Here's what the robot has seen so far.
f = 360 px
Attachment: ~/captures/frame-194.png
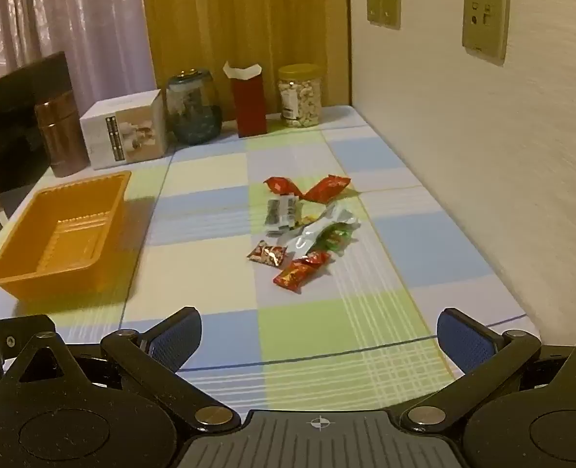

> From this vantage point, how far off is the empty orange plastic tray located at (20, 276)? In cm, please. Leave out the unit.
39.1
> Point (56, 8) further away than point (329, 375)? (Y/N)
Y.
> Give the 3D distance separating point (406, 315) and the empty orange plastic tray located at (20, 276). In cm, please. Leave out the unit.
49.2
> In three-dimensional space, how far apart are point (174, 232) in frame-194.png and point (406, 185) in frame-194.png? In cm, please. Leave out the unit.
38.7
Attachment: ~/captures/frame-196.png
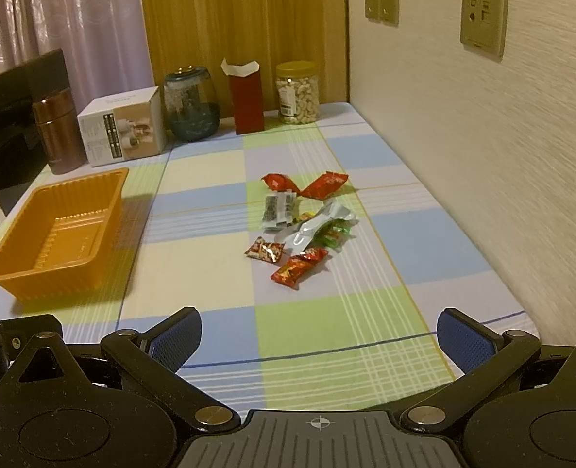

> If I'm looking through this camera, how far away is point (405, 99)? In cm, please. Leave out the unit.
59.0
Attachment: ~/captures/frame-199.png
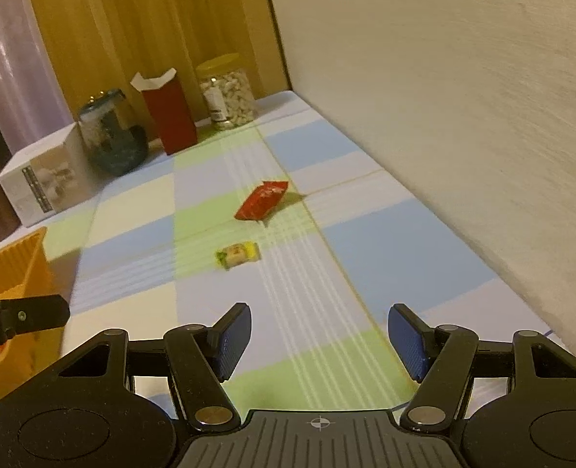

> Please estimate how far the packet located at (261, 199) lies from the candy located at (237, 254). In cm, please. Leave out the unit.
8.1
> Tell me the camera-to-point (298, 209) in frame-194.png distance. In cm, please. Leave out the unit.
54.1
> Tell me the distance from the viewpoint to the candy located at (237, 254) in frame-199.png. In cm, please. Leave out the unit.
39.3
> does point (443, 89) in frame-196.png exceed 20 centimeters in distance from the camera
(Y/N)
Y.
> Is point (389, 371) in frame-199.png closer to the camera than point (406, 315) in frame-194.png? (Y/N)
Y.
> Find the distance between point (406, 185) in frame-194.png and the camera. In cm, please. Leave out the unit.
58.8
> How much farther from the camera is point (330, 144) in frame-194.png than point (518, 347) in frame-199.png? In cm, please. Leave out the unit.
66.8
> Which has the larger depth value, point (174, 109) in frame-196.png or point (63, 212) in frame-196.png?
point (174, 109) in frame-196.png
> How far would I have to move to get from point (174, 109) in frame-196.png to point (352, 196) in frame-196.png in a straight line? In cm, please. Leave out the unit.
46.4
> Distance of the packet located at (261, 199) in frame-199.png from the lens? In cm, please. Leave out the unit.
43.7
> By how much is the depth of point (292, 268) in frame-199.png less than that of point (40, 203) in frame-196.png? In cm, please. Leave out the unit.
19.9
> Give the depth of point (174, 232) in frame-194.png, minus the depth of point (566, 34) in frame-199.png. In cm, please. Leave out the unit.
41.4
